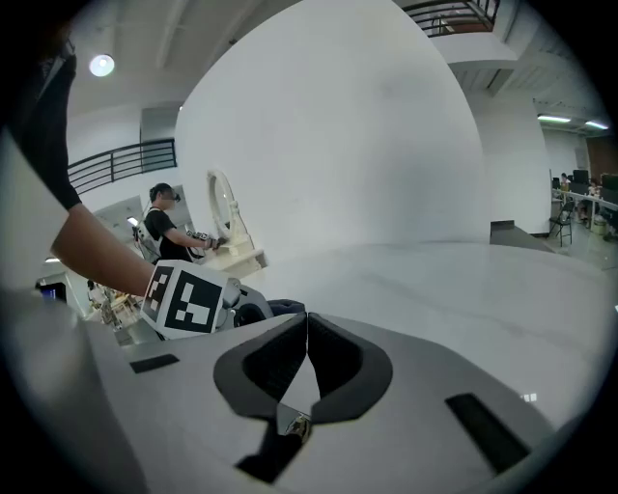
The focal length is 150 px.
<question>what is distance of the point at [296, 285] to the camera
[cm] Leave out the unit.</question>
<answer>43.5</answer>
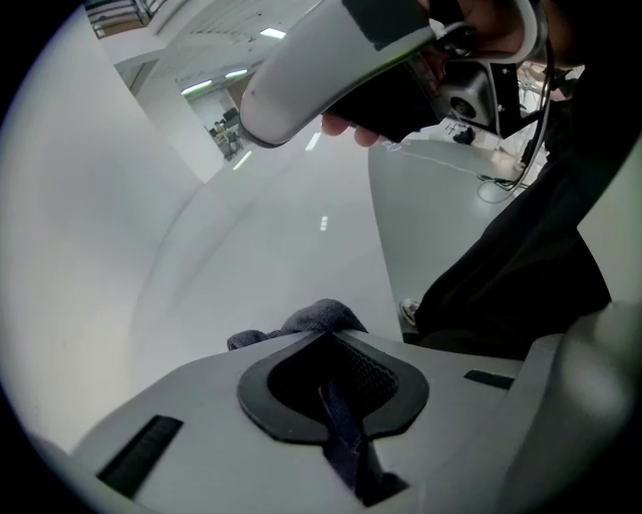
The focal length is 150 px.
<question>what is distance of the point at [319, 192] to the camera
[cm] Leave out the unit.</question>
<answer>21.5</answer>
